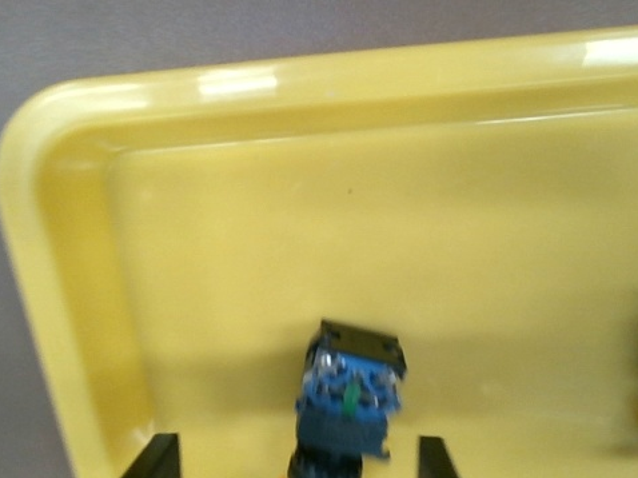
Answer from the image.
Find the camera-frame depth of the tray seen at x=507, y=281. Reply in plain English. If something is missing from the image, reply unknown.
The distance between the lens and the tray seen at x=507, y=281 is 20.4 centimeters.
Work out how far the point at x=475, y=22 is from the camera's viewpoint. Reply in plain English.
The z-distance from the camera to the point at x=475, y=22 is 18.2 centimeters.
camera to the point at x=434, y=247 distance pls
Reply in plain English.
The distance between the lens and the point at x=434, y=247 is 20.2 centimeters.
